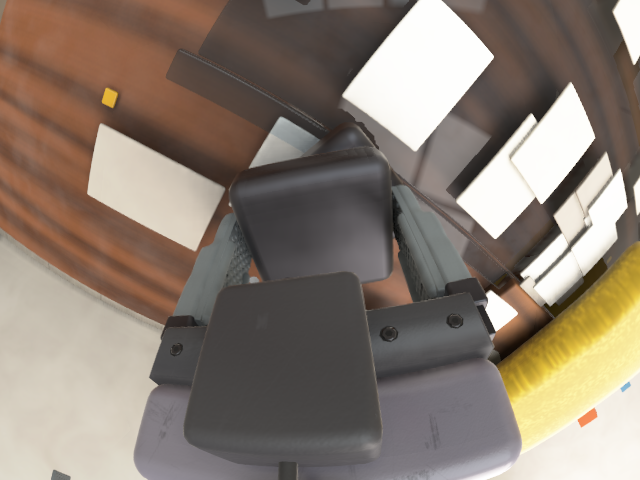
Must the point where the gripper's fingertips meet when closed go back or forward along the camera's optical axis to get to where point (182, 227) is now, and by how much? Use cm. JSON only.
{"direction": "forward", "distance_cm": 2.1}

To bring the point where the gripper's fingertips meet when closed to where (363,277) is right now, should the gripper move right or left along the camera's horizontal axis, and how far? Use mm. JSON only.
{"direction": "right", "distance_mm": 25}

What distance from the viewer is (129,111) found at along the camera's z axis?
5.65 inches

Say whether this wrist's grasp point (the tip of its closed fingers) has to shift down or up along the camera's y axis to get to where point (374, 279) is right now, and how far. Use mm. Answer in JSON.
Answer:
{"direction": "down", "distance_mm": 33}

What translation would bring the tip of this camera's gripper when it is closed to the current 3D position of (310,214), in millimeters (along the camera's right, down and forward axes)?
(-3, 0, -34)

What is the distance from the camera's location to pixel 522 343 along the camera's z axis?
31.4cm

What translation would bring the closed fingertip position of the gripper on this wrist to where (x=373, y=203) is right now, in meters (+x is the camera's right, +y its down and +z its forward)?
(0.025, -0.004, -0.036)

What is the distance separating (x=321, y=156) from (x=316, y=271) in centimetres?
5.8

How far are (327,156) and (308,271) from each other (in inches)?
2.32

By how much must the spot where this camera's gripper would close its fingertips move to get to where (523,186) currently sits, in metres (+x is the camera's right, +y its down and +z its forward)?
(0.156, -0.029, 0.014)

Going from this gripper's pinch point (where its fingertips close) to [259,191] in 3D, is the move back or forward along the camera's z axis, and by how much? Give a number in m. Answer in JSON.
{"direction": "back", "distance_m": 0.041}

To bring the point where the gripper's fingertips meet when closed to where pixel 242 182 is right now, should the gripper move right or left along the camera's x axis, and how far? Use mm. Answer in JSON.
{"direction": "left", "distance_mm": 32}

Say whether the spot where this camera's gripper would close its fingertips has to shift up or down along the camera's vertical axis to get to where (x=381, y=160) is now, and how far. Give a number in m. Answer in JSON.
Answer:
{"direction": "up", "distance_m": 0.022}

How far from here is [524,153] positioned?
15.2 centimetres

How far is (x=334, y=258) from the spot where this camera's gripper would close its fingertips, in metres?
0.029

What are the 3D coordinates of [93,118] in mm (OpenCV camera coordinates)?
(-161, -87, 141)

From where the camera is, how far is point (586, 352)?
20.3 cm

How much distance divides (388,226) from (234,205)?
0.072 m

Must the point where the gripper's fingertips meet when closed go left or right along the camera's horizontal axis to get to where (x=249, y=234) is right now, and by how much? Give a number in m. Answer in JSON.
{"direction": "left", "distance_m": 0.032}

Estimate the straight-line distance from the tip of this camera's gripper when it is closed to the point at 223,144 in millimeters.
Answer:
78
